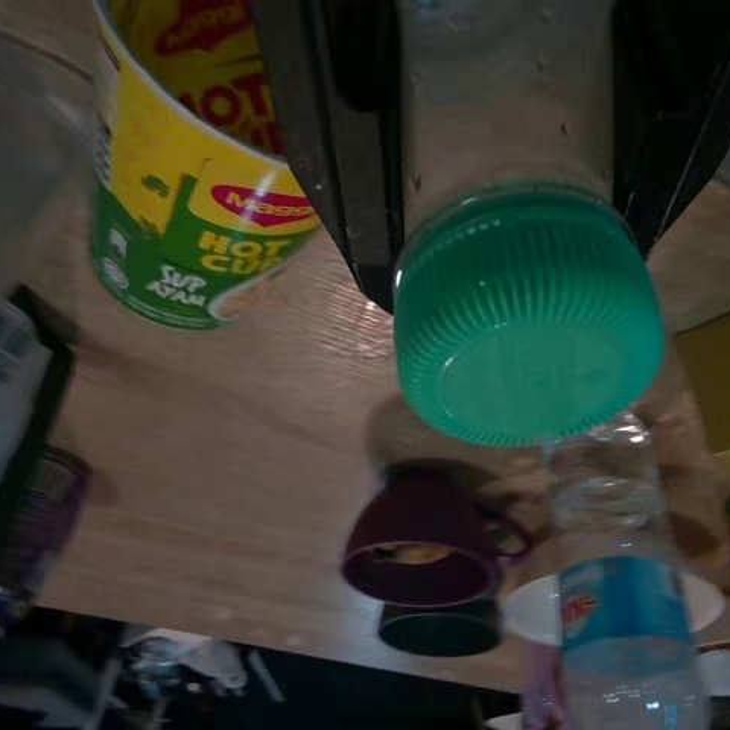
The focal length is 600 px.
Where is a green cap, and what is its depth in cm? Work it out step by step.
Position in the image: (530, 326)
Edges: (396, 340), (653, 286)
Apparent size = √((653 - 396)² + (340 - 286)²) = 263 px
True size ≈ 2.9 cm
Depth = focal length · true size / apparent size = 600 · 2.9 / 263 = 6.6 cm
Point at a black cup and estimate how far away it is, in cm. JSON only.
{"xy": [425, 631], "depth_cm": 47.8}
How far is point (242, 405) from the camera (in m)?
0.37
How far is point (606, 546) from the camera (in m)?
0.29
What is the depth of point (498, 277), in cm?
6.1
